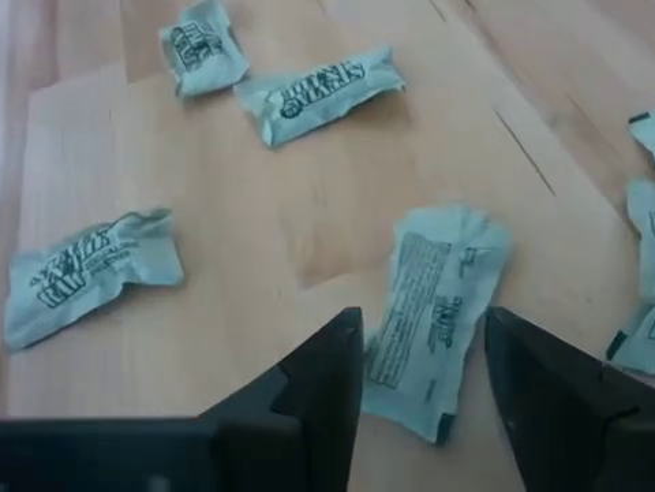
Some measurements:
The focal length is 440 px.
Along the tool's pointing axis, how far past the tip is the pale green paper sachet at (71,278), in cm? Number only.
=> 2.3
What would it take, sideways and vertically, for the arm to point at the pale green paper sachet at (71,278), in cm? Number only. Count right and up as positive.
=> -10.4, 0.3
